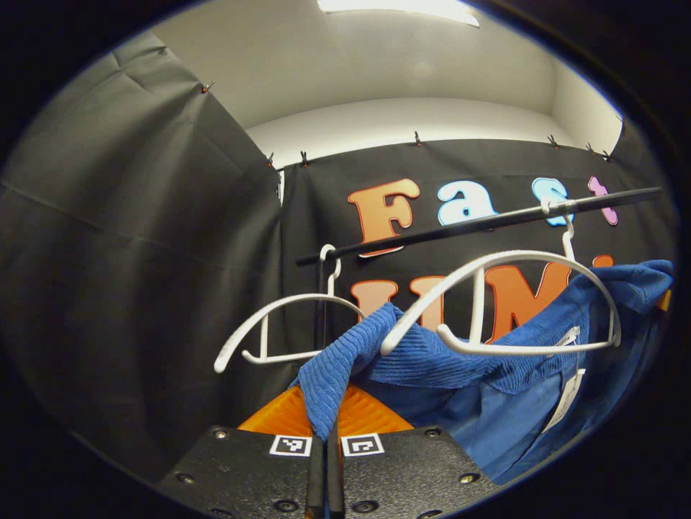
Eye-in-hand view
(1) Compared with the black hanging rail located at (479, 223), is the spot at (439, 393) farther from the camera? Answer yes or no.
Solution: No
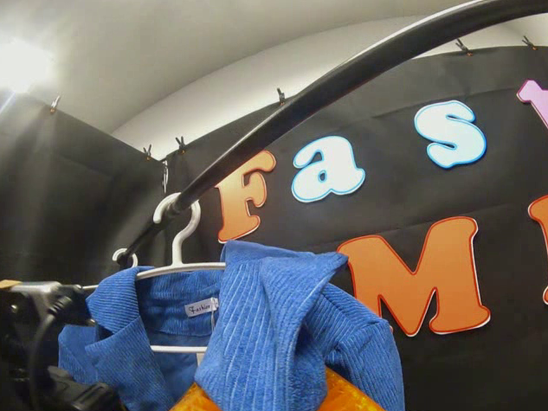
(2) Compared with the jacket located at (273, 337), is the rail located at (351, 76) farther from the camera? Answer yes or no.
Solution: Yes
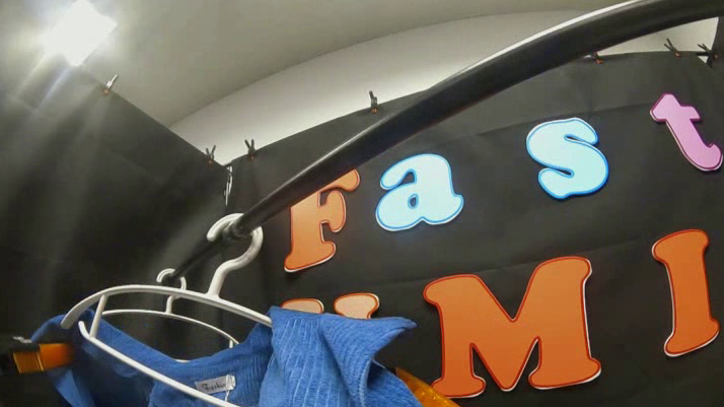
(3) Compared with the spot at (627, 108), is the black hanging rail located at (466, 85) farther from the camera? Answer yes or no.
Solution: No
